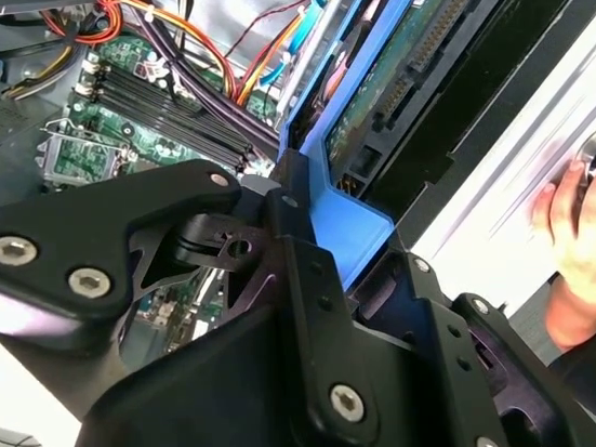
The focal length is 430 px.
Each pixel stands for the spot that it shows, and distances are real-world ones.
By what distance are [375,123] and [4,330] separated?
107 mm

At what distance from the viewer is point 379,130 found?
13.3 centimetres

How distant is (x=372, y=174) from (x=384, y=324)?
48 mm

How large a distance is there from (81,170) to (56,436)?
1.236 ft

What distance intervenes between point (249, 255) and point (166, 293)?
376 millimetres

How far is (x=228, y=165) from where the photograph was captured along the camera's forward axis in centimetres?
38.7

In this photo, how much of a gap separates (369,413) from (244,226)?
0.056 m

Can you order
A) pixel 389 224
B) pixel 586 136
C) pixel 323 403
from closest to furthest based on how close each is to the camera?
pixel 323 403
pixel 389 224
pixel 586 136

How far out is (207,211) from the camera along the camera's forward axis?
10.2 cm

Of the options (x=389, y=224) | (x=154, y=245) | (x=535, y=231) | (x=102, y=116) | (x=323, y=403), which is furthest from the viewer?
(x=535, y=231)

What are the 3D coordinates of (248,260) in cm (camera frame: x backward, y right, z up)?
(-11.0, -1.3, -0.9)

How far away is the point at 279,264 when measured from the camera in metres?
0.091

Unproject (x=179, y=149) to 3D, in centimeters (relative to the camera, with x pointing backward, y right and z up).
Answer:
(-38.4, -10.7, 6.6)

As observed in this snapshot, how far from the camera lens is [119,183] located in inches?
3.56

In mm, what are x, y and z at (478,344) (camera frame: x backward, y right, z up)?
(-111, 47, -31)

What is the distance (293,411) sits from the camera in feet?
0.207

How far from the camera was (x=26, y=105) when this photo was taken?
13.82 inches

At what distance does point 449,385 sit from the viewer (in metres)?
0.077

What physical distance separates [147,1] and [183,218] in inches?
8.36

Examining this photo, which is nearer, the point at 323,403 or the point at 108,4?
the point at 323,403

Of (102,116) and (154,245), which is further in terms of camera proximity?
(102,116)

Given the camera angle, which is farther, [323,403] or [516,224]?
[516,224]

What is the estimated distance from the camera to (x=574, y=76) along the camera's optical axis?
0.369m
